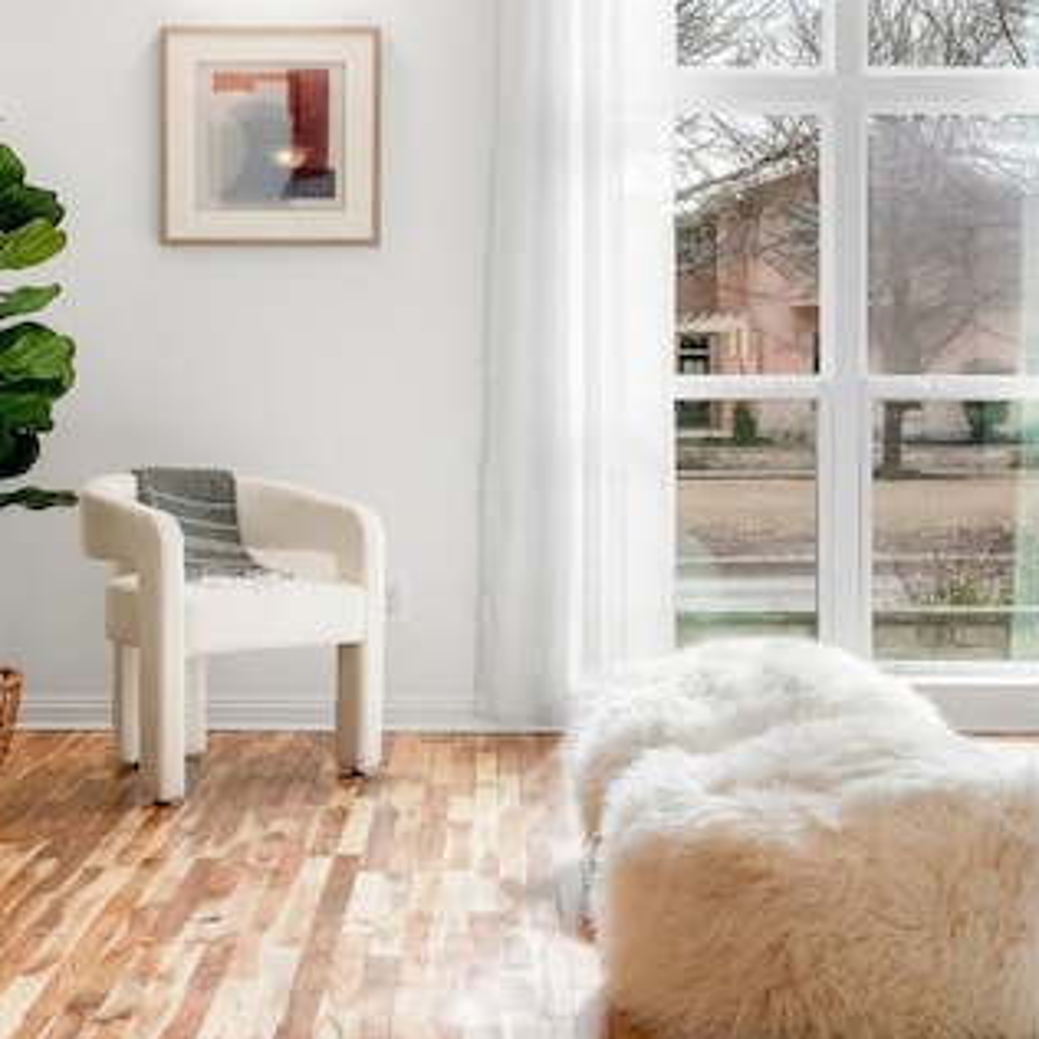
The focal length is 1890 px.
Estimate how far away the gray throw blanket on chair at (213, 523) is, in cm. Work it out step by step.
Opposite edges: (133, 470), (274, 573)
True size ≈ 44.9 cm
Size in the image = √((274 − 133)² + (573 − 470)²) = 175 px
Depth = focal length × true size / size in the image = 1890 × 44.9 / 175 = 484.9 cm
